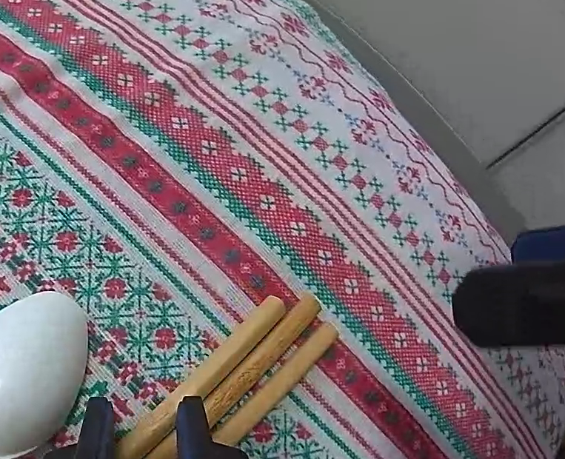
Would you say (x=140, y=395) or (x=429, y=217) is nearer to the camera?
(x=140, y=395)

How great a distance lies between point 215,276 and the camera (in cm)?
15.1

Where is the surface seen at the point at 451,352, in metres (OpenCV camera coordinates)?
(0.076, 0.049, 0.185)

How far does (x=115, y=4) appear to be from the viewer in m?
0.18

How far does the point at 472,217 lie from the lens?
0.22 metres

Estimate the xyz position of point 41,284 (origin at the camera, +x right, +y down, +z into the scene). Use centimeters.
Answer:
(-7.3, 1.6, 12.5)

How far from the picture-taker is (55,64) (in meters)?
0.16

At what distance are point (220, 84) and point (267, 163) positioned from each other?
4.2cm

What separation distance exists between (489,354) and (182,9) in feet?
0.70

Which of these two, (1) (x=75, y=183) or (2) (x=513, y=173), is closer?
(1) (x=75, y=183)

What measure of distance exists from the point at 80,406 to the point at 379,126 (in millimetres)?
179

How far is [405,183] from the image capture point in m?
0.21

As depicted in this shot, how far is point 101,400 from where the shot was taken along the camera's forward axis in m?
0.11

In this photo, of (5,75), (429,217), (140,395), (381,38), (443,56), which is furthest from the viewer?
(381,38)

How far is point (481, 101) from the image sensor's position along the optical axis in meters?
0.58

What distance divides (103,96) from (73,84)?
0.044ft

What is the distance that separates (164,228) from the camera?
151 mm

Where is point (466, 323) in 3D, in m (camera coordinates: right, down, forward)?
(0.046, 0.020, 0.103)

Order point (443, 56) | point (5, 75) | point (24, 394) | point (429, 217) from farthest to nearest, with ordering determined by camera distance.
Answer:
1. point (443, 56)
2. point (429, 217)
3. point (5, 75)
4. point (24, 394)

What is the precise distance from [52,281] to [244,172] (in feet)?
0.27

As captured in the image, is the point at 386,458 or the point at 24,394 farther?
the point at 386,458

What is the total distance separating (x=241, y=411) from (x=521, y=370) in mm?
155

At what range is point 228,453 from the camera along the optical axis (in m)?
0.09
